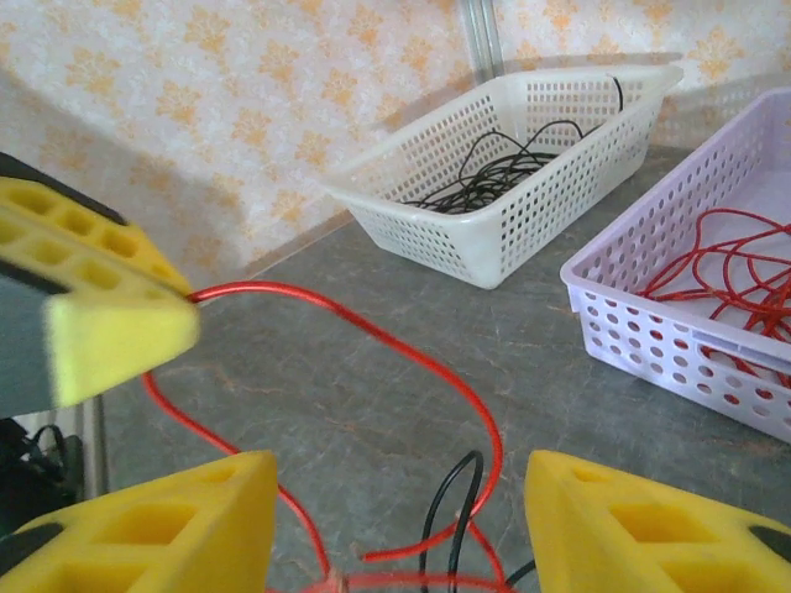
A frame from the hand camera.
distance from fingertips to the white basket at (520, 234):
37.3 centimetres
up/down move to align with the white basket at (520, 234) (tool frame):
down 7.2 centimetres
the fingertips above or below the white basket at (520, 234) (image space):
below
